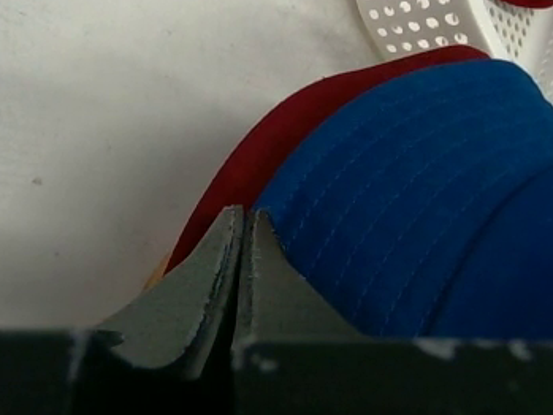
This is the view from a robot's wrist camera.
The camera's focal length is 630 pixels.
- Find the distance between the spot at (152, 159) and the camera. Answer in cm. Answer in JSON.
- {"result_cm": 26.2}
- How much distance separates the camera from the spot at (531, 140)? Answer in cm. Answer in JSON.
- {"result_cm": 17.1}
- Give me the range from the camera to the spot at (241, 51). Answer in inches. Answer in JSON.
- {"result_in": 11.6}
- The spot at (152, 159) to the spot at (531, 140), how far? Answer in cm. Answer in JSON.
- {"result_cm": 15.2}
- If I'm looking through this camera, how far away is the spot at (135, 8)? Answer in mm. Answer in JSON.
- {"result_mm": 254}
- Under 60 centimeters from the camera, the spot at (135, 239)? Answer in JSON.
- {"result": true}
